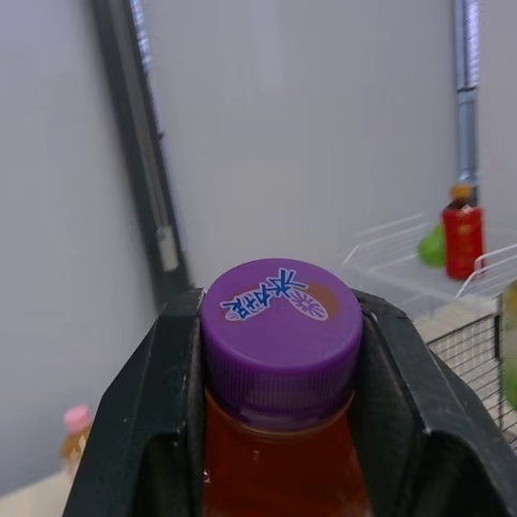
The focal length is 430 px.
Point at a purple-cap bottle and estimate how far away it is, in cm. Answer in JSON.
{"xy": [280, 320], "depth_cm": 7.7}
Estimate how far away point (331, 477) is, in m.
0.083
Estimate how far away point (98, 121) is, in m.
0.692
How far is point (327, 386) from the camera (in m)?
0.072
